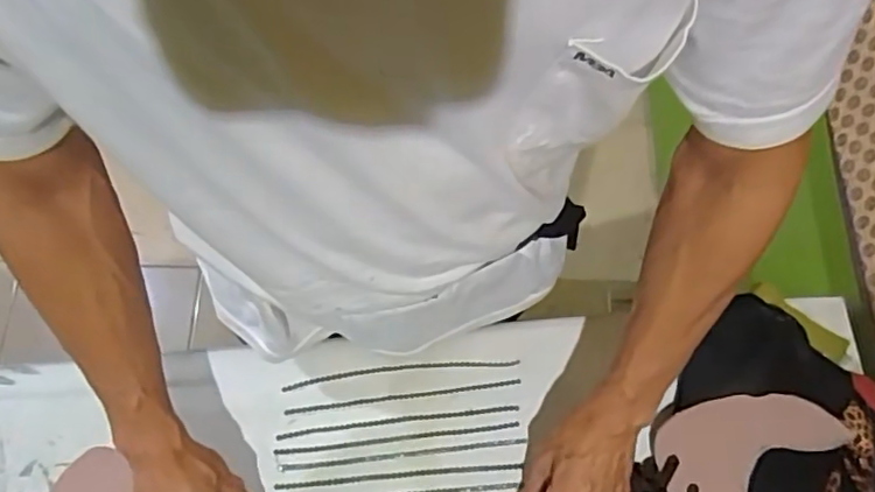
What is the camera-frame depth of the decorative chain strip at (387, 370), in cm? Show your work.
Opposite edges: (281, 387), (519, 360)
Actual span across the view: about 23.9 cm
Span in the image = sqrt((519 - 281)^2 + (387 - 360)^2) = 240 px
Focal length: about 660 px
Distance from the camera = focal length * actual span / span in the image = 660 * 23.9 / 240 = 65.7 cm
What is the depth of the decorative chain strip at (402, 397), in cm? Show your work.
Opposite edges: (284, 412), (520, 381)
Actual span across the view: about 23.7 cm
Span in the image = sqrt((520 - 284)^2 + (412 - 381)^2) = 238 px
Distance from the camera = focal length * actual span / span in the image = 660 * 23.7 / 238 = 65.7 cm
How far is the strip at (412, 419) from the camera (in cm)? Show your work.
Opposite edges: (276, 436), (519, 406)
Actual span across the view: about 24.1 cm
Span in the image = sqrt((519 - 276)^2 + (436 - 406)^2) = 245 px
Distance from the camera = focal length * actual span / span in the image = 660 * 24.1 / 245 = 64.9 cm
